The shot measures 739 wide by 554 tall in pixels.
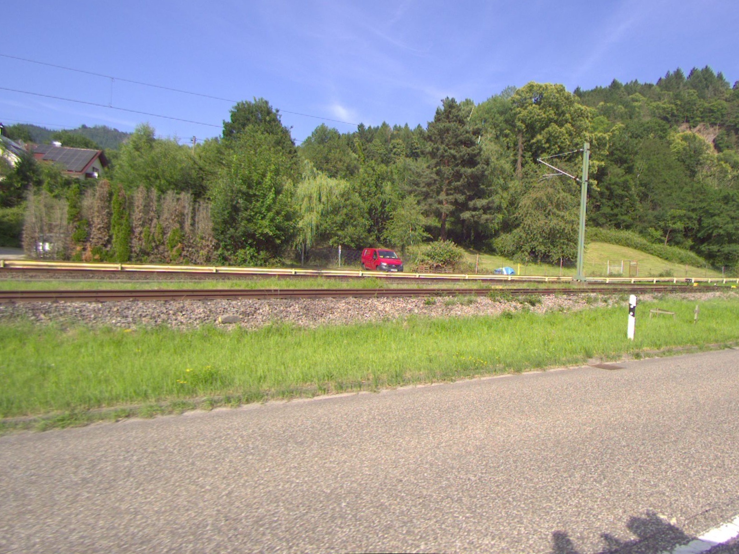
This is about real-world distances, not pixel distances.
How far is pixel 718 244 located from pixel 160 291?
268 feet

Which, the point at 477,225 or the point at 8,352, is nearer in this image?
the point at 8,352

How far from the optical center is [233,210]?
26.9 meters

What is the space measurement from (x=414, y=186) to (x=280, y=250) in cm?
2617

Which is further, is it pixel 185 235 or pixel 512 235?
pixel 512 235

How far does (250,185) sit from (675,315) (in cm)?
2270

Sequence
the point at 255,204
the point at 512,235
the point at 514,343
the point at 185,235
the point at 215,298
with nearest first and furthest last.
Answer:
the point at 514,343
the point at 215,298
the point at 185,235
the point at 255,204
the point at 512,235

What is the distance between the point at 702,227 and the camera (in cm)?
7093

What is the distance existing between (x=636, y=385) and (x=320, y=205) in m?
34.6

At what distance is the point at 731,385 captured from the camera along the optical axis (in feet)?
21.2

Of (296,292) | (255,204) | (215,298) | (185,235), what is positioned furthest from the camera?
(255,204)

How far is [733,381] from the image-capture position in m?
6.86

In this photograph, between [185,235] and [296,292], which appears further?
[185,235]

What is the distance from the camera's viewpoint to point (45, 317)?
8.28 meters

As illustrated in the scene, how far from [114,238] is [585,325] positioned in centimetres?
2233

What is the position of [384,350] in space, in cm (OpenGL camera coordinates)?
(28, -124, -793)

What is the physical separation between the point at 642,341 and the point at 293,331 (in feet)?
25.2

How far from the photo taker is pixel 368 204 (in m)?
48.3

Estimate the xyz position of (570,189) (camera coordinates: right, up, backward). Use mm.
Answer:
(29020, 12158, -63988)

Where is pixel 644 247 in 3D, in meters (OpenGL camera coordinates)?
(45.94, 4.77, -73.24)

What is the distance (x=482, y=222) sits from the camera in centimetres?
5656

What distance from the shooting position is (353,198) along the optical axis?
39.3m

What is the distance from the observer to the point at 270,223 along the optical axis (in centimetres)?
2713
